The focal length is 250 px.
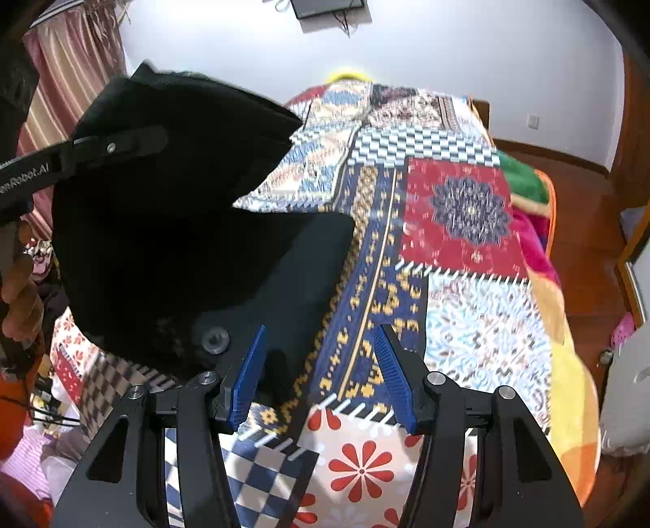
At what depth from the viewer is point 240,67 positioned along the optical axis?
1.246 m

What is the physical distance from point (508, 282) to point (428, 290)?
95mm

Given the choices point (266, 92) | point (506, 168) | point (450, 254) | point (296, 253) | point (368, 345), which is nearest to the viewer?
point (368, 345)

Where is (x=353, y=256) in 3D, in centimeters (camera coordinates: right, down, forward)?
(3.6, -1.4, 25.5)

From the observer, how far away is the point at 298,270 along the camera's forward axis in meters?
0.198

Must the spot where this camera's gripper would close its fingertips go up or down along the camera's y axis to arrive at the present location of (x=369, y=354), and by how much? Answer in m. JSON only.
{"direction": "down", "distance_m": 0.023}

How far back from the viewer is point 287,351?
154 millimetres

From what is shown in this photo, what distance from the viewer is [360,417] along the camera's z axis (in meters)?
0.138

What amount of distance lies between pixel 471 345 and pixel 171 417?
207 millimetres

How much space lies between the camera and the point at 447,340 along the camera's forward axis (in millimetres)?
180

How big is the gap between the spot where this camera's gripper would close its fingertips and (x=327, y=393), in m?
0.047

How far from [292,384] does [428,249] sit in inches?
7.61

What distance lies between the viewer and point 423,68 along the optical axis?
1.030 m

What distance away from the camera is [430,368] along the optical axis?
0.540 ft

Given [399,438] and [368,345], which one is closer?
[399,438]

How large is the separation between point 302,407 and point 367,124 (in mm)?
490

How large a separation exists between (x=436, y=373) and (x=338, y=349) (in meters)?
0.100

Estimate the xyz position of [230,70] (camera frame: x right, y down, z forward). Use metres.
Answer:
(-0.612, -1.400, 1.269)

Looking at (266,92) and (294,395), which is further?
(266,92)

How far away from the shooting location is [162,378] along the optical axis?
0.484 ft

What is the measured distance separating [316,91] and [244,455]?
2.971 ft

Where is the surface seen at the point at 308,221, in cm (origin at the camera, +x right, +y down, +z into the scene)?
(-0.9, -4.6, 23.6)

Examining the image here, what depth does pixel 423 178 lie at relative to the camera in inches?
12.18

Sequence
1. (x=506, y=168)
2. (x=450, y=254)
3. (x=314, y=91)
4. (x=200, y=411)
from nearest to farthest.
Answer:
1. (x=200, y=411)
2. (x=450, y=254)
3. (x=506, y=168)
4. (x=314, y=91)

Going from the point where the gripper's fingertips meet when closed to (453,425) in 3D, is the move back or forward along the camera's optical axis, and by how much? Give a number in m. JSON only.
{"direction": "back", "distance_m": 0.077}

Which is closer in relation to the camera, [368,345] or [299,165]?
[368,345]

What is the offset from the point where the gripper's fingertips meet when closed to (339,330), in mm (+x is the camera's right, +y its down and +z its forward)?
(15, 8, 52)
